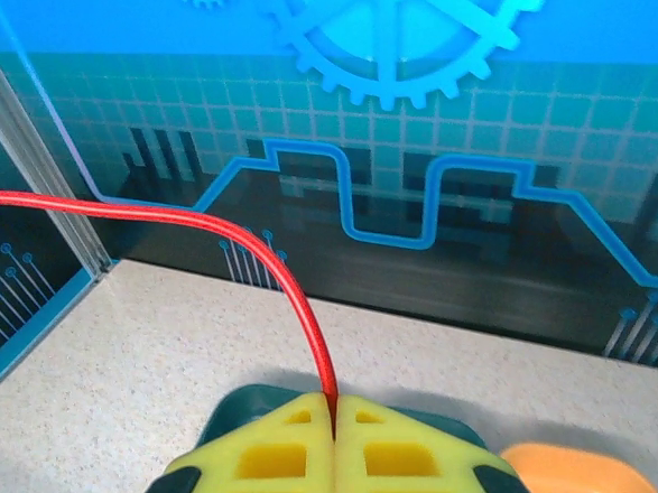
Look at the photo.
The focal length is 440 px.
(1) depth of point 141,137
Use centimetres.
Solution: 66 centimetres.
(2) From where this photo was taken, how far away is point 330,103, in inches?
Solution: 21 inches.
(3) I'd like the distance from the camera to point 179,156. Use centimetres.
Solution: 66 centimetres.
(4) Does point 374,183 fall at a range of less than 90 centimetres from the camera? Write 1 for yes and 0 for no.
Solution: 1
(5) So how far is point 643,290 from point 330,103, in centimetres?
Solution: 45 centimetres.
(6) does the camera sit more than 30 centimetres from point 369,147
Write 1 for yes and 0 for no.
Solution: 1
